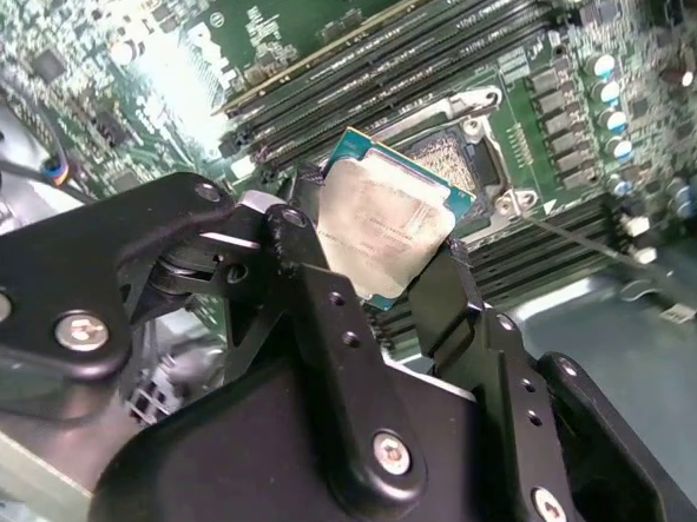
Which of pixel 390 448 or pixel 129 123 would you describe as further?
pixel 129 123

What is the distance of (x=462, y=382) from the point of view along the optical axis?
107 mm

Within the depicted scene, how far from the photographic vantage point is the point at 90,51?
191 mm

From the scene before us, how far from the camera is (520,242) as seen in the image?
24.4cm

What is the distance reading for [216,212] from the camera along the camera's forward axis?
10.0 cm

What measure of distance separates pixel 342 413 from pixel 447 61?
0.17 m

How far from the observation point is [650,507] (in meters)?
0.08

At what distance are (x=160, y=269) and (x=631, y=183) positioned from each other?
8.85 inches

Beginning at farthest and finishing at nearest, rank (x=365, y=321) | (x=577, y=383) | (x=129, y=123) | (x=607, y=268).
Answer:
(x=607, y=268) → (x=129, y=123) → (x=577, y=383) → (x=365, y=321)

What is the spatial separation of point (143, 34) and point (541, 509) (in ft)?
0.68

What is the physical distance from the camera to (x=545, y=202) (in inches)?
9.22

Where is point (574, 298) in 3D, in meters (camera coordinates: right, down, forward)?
(0.125, 0.021, 0.260)

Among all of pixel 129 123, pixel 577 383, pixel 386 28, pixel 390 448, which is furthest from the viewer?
pixel 129 123

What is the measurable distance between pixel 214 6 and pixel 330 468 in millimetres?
184

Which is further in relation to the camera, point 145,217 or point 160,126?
point 160,126

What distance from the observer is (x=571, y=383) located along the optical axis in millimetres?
108

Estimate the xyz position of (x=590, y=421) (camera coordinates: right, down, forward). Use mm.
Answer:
(52, 34, 101)

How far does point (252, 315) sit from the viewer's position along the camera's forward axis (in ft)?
0.36

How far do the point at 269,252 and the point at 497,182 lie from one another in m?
0.15

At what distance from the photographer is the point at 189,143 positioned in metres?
0.21

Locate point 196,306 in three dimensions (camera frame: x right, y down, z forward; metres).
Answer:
(-0.087, 0.026, 0.265)

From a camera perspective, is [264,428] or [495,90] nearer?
[264,428]

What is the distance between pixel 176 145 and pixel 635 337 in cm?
23.4
